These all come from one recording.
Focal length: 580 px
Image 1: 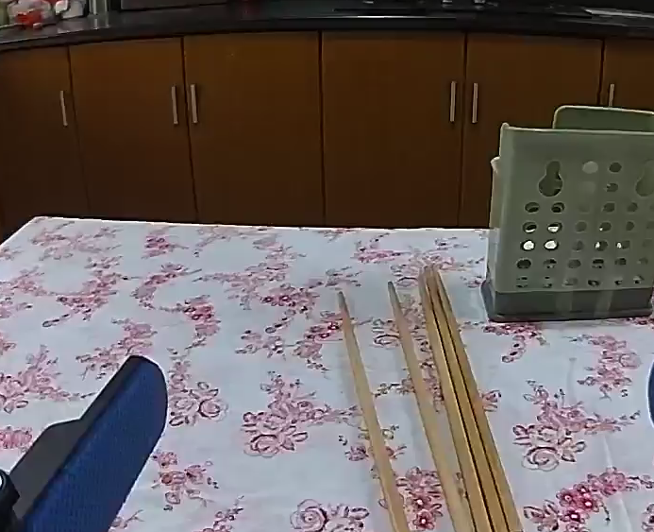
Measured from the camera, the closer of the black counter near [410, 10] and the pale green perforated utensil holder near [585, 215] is the pale green perforated utensil holder.
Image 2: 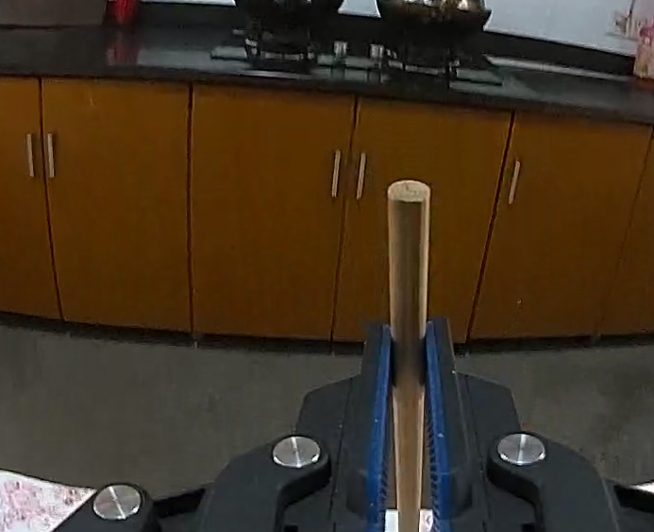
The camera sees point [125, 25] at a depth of 160.1 cm.
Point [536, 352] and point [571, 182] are 54.8 cm apart.
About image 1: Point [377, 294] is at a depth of 44.1 cm.
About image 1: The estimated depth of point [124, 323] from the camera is 41.1 cm.
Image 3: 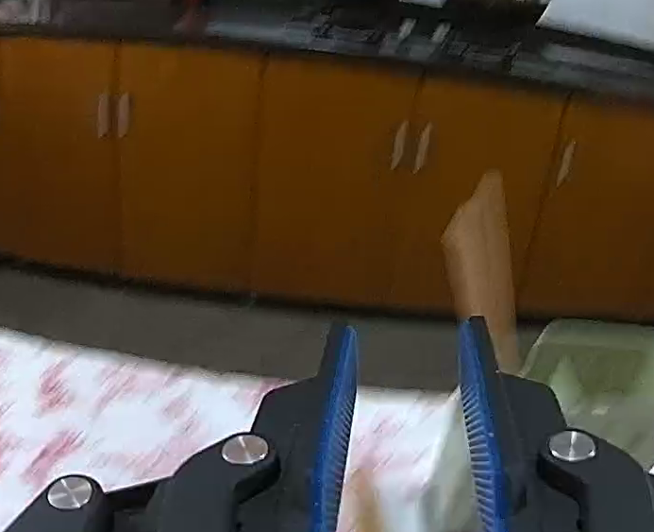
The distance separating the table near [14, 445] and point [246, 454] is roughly 37.4 cm.
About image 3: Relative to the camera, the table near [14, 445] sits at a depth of 36.8 cm.
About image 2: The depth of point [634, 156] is 135.1 cm.
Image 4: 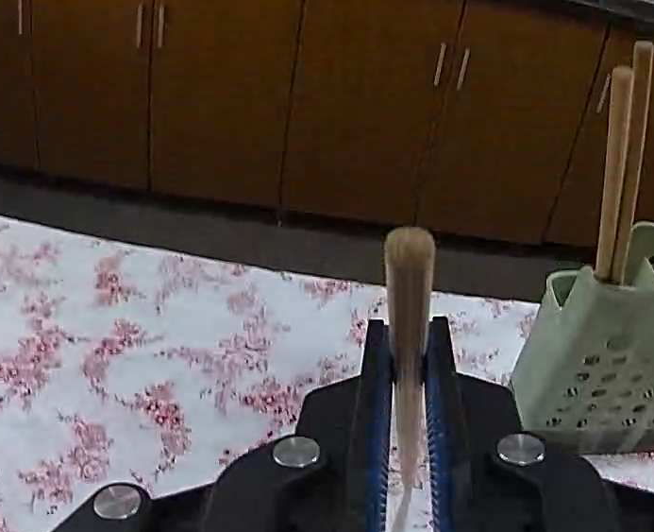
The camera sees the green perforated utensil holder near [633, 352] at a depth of 28.1 cm.
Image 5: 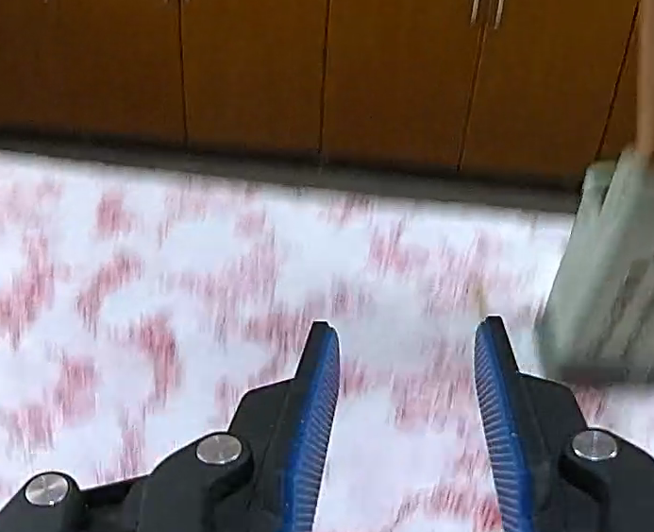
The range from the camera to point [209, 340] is 31.5 cm.
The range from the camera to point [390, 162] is 154.4 cm.
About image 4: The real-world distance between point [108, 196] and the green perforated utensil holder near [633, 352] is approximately 161.4 cm.
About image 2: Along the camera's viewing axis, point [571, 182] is 137.9 cm out.
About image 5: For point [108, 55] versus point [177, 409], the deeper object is point [108, 55].
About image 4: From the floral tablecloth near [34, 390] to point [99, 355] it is 5.2 cm.
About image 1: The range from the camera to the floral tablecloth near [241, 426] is 31.9 cm.
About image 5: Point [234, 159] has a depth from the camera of 162.7 cm.
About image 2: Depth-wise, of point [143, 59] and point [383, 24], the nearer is point [143, 59].
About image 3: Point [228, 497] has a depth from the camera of 7.5 cm.
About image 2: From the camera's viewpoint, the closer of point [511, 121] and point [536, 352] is point [511, 121].
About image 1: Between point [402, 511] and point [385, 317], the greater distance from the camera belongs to point [385, 317].
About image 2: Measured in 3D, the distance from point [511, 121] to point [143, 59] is 88.7 cm.
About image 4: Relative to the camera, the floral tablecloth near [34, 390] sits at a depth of 32.9 cm.
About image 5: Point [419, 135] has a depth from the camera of 147.5 cm.
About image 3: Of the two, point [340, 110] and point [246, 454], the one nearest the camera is point [246, 454].
